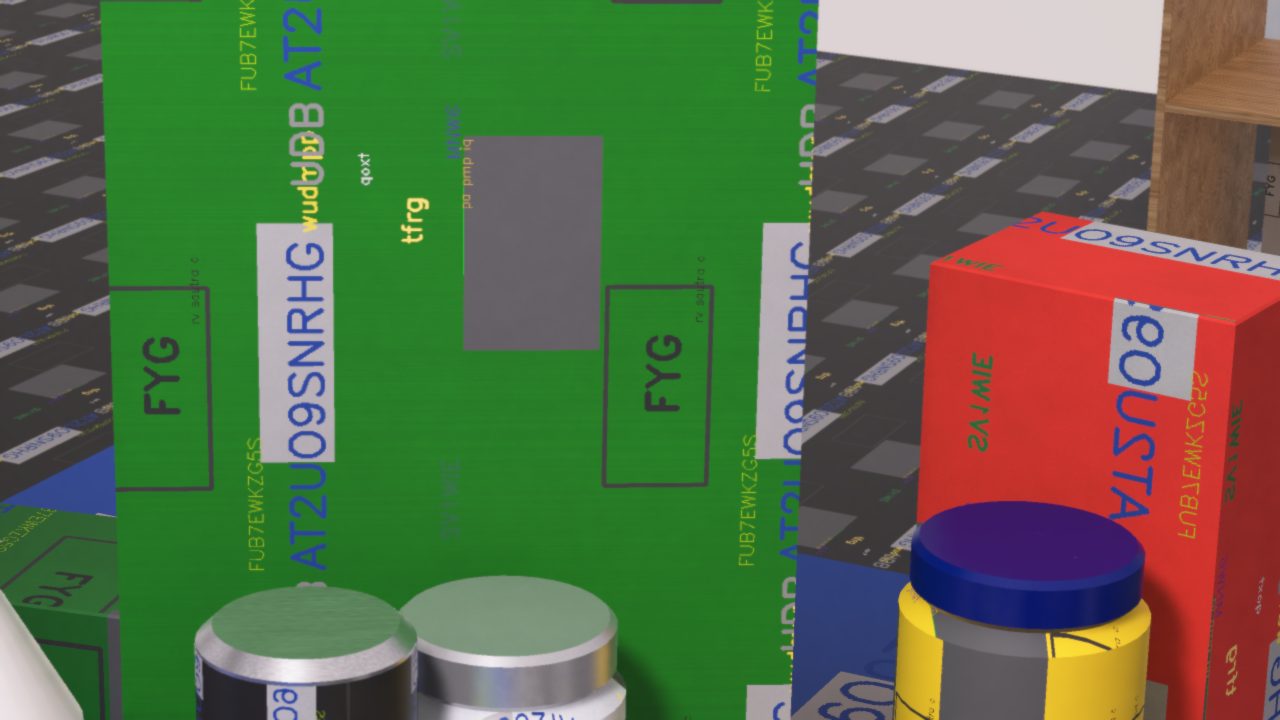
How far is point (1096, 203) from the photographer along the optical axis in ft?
15.728

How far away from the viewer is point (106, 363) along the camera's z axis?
13.053 ft

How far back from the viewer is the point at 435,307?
32.79 inches

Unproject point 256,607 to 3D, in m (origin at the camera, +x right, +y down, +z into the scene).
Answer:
(-0.093, 0.060, 0.775)

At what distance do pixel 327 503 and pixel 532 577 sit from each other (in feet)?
0.191

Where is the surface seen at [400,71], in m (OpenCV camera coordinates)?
(-0.061, -0.073, 0.812)

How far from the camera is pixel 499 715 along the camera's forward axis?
79.5cm

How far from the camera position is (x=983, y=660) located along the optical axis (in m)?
0.854

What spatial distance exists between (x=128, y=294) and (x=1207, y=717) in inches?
13.28

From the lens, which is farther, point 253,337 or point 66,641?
point 66,641

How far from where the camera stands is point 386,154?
819 millimetres

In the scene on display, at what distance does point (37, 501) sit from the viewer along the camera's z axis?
47.73 inches

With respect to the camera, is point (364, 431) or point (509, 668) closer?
point (509, 668)

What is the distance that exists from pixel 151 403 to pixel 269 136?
78mm

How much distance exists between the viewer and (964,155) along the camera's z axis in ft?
16.565

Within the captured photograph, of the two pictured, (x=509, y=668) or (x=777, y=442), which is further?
(x=777, y=442)

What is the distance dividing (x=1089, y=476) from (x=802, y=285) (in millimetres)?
137
